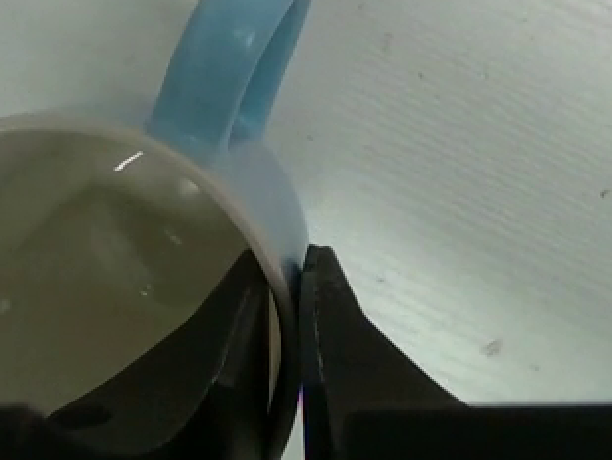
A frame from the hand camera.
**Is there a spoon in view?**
No, there is no spoon in view.

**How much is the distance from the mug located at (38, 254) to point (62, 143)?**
2.8 cm

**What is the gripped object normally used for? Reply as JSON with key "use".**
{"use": "holding drinks such as coffee or tea"}

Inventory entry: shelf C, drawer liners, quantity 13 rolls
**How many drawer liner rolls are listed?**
The entry lists 13 rolls of drawer liners.

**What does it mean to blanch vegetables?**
Boil briefly, then chill in ice water

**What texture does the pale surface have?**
It has fine, wavy lines like wood grain, with a few small dark specks.

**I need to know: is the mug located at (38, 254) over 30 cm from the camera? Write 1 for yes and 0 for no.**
0

